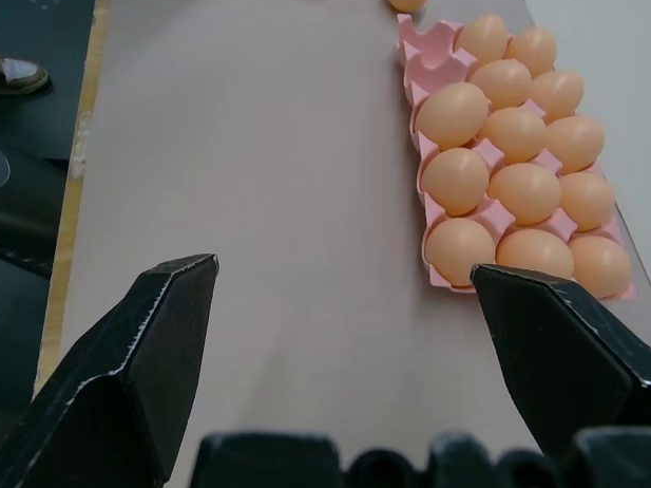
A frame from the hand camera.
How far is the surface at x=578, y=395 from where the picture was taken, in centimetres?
It's roughly 6.7 cm from the lens.
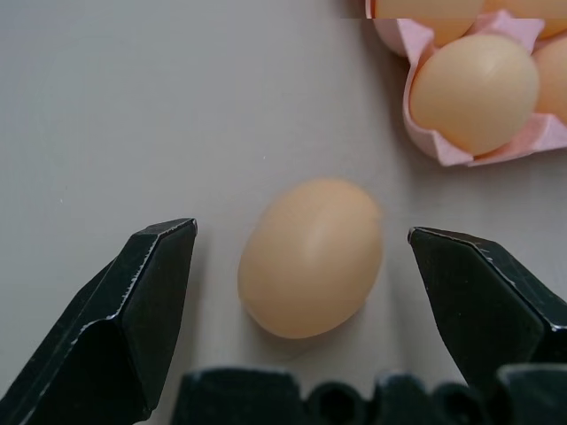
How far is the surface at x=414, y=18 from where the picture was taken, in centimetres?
It's roughly 12.2 cm from the lens.
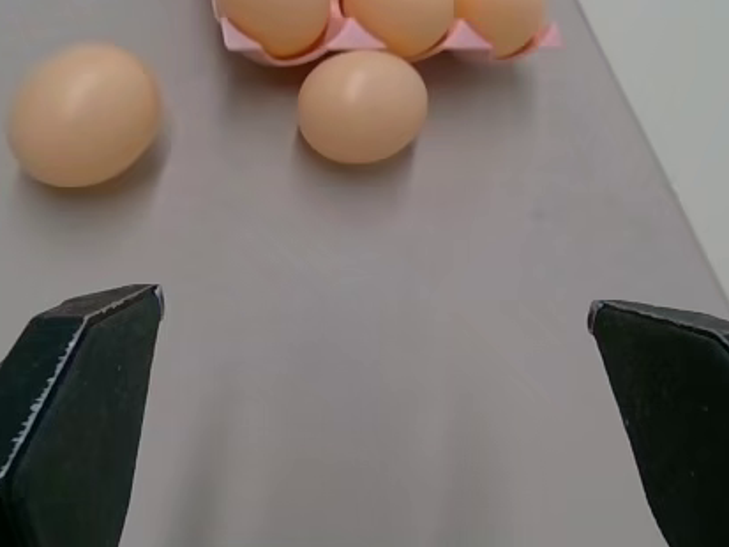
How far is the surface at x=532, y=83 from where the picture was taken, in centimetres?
It's roughly 29.5 cm from the lens.
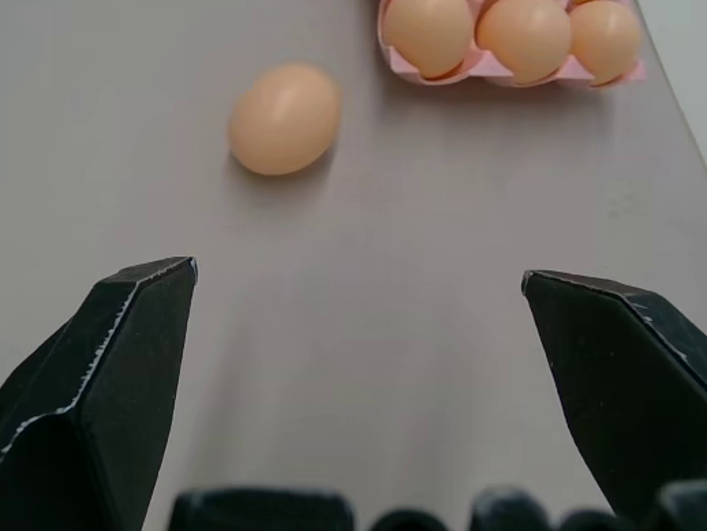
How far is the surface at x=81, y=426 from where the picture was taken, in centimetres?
It's roughly 5.7 cm from the lens.
